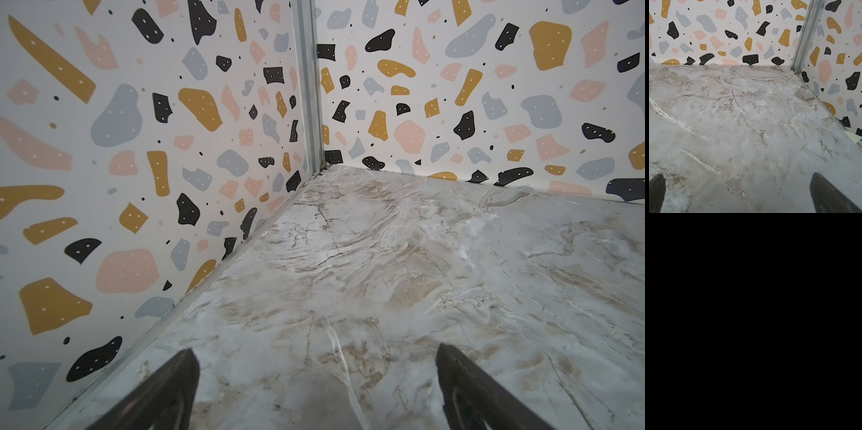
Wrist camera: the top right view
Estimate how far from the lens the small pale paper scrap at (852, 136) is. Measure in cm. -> ~32.1 centimeters
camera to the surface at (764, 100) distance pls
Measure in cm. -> ~34.4 centimeters
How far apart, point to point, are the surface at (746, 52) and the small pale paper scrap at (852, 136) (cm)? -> ~35.4 centimeters
